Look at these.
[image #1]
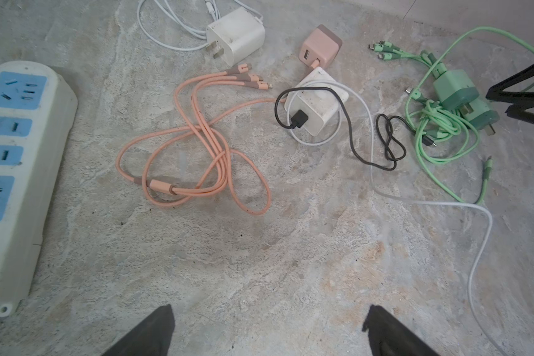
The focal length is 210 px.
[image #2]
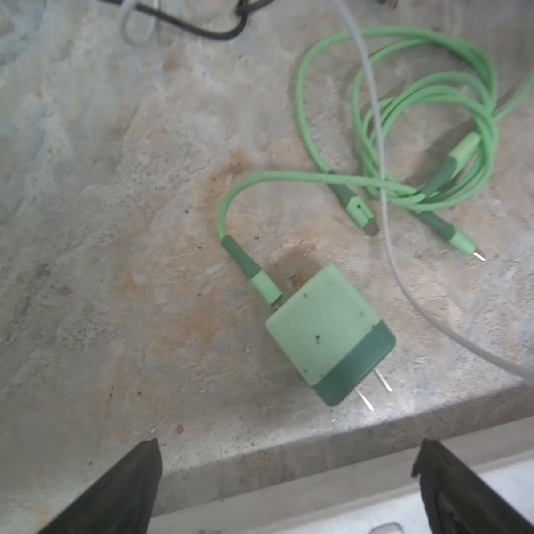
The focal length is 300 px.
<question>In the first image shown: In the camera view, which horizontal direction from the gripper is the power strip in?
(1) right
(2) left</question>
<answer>2</answer>
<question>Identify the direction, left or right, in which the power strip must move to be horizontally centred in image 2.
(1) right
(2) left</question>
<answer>2</answer>
